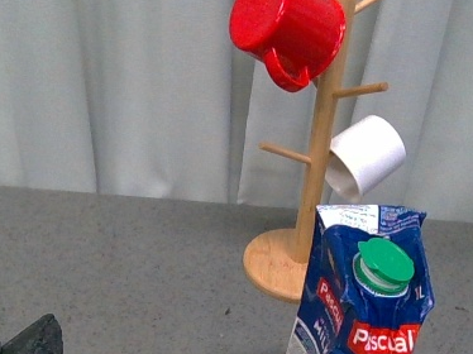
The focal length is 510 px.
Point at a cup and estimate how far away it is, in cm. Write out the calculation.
Location: (367, 152)
Edge pixels: (341, 133), (381, 180)
Size in the image = √((381 − 341)² + (180 − 133)²) = 62 px
Real size ≈ 6.4 cm
Distance from the camera = focal length × real size ÷ size in the image = 510 × 6.4 ÷ 62 = 52.6 cm
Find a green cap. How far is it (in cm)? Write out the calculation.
Location: (383, 266)
Edge pixels: (357, 251), (407, 281)
Size in the image = √((407 − 357)² + (281 − 251)²) = 58 px
Real size ≈ 3.0 cm
Distance from the camera = focal length × real size ÷ size in the image = 510 × 3.0 ÷ 58 = 26.4 cm
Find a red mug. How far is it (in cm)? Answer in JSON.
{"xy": [291, 25], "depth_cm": 38.8}
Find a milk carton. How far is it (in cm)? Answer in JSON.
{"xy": [367, 297], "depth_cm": 27.2}
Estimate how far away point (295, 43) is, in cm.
39.8
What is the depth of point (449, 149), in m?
0.656
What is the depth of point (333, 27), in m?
0.406
